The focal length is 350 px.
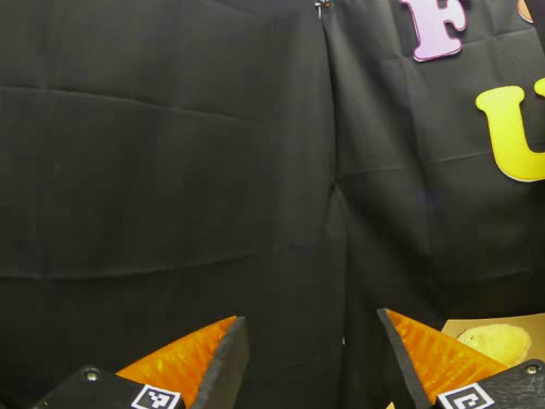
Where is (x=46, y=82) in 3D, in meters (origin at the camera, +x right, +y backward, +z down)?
(-0.560, -0.650, -0.295)

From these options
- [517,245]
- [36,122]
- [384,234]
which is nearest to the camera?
[36,122]

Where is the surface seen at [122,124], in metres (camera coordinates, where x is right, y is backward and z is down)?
(-0.387, -0.798, -0.215)

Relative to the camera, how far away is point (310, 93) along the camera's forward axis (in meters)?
1.260

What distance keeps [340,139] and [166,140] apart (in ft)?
2.104

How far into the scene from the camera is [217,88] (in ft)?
3.292

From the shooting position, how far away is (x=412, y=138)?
3.329 ft

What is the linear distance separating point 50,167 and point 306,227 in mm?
804

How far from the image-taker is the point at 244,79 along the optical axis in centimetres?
107.6

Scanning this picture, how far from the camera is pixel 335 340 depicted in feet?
3.802

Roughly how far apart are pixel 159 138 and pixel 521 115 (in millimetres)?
1024

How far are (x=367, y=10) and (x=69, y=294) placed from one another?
4.962ft

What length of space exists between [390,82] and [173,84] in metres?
0.731

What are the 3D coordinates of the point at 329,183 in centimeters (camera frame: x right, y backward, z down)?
(20.6, -122.3, -8.2)

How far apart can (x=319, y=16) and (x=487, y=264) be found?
1.384 m

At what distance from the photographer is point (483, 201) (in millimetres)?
854

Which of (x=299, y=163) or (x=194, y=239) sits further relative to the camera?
(x=299, y=163)

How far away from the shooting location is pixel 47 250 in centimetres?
64.9

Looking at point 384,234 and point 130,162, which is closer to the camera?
point 130,162

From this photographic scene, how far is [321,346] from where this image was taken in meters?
1.116

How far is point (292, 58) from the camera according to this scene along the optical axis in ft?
4.029

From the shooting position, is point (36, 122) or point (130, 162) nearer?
point (36, 122)

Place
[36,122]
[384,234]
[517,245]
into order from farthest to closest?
[384,234] → [517,245] → [36,122]
